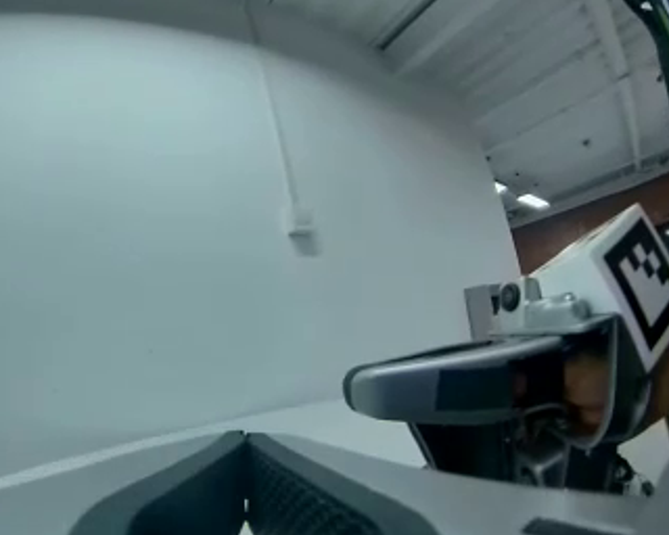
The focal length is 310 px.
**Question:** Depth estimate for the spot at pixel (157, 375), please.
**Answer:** 69.3 cm.

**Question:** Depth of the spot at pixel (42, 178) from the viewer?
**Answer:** 59.5 cm.

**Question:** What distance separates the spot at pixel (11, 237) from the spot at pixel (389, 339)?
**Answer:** 131.0 cm.

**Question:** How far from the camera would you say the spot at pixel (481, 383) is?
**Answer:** 14.3 cm.

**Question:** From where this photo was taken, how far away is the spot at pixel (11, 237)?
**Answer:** 51.9 cm.

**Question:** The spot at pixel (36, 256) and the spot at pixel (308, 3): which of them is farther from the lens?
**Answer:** The spot at pixel (308, 3).

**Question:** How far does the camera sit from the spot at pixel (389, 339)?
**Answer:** 126.7 cm.

